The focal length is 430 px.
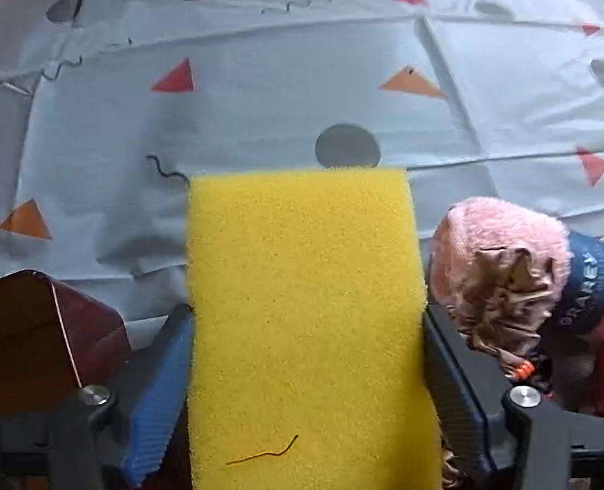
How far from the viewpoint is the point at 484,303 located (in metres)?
0.15

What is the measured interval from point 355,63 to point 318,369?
6.85 inches

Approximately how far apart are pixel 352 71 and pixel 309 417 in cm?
18.0

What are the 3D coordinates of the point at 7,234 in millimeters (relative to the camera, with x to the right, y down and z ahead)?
(-152, -1, 182)

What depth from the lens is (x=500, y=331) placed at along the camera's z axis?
14.6 centimetres

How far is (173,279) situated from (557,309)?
0.16 meters

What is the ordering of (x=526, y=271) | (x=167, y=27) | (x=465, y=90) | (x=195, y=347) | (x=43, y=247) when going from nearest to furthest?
1. (x=195, y=347)
2. (x=526, y=271)
3. (x=43, y=247)
4. (x=465, y=90)
5. (x=167, y=27)

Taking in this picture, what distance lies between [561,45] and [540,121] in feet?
0.28

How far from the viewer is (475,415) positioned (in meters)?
0.07

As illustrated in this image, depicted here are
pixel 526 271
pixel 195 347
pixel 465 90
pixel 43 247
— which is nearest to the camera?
pixel 195 347

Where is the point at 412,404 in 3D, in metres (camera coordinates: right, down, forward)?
(0.029, 0.043, 0.106)

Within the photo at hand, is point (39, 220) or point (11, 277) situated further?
point (39, 220)

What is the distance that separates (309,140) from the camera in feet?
0.66

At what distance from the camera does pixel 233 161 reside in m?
0.20

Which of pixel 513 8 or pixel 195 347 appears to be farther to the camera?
pixel 513 8

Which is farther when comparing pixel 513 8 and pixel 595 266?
pixel 513 8

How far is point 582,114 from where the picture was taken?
0.21 m

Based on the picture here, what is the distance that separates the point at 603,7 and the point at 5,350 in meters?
0.47

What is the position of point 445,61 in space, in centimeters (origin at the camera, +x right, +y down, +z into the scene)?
(8.3, -10.5, 21.9)

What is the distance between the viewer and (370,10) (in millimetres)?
241

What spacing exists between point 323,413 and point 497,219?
0.314ft

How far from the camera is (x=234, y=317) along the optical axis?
0.11 metres

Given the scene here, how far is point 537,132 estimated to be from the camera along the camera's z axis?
0.20 meters
